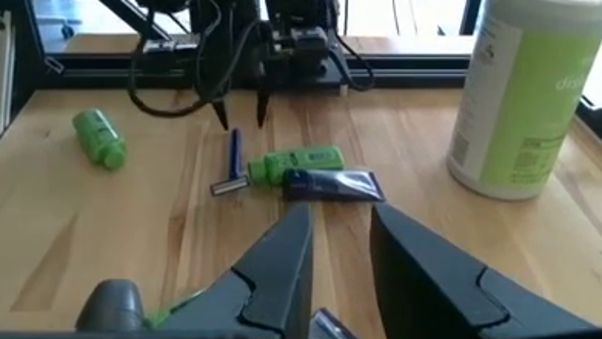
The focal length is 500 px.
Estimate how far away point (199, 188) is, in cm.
50.9
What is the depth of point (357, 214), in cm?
48.7
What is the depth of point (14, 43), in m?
0.602
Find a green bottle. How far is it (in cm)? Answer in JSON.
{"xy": [100, 142], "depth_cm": 52.9}
